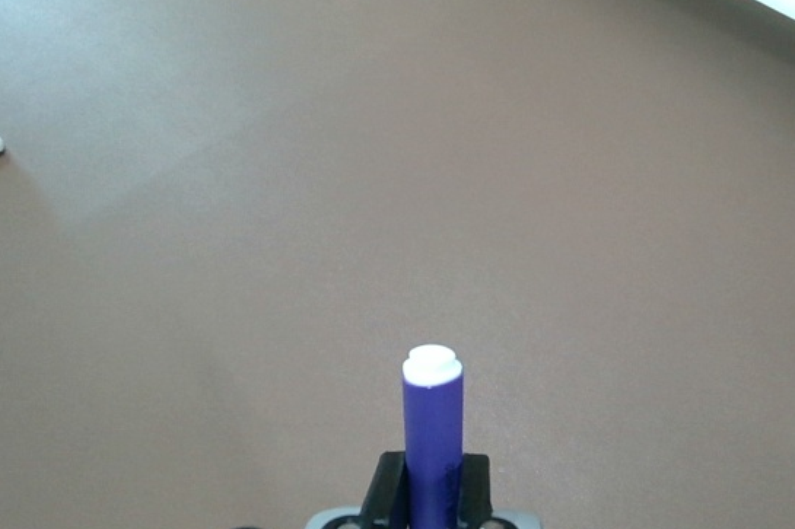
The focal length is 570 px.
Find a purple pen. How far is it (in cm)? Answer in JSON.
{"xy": [432, 372], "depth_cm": 14.2}
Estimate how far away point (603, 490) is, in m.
0.291
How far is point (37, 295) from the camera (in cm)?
35.4
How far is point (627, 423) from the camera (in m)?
0.309
